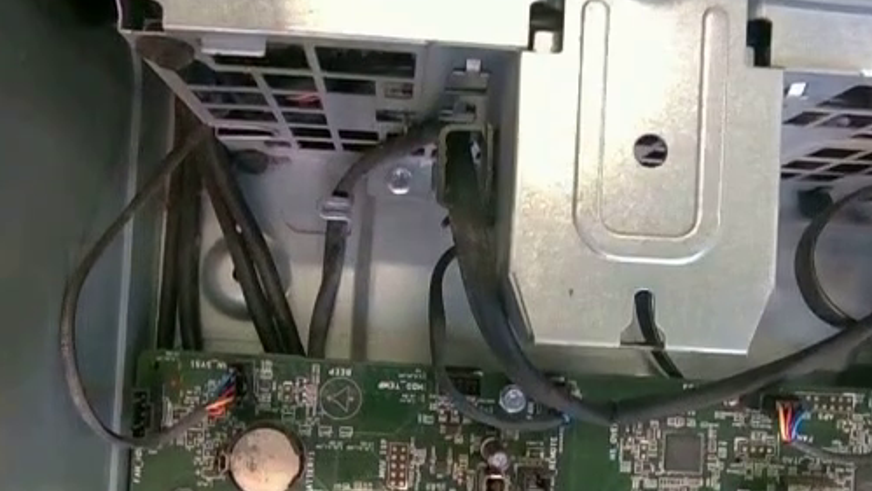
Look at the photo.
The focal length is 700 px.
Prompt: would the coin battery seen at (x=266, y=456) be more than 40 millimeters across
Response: No.

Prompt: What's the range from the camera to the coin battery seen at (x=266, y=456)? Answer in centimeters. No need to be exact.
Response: 20 centimeters.

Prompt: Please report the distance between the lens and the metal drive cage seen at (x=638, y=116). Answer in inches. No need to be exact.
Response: 5 inches.

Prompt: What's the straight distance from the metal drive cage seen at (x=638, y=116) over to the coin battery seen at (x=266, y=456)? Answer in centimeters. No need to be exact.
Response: 13 centimeters.

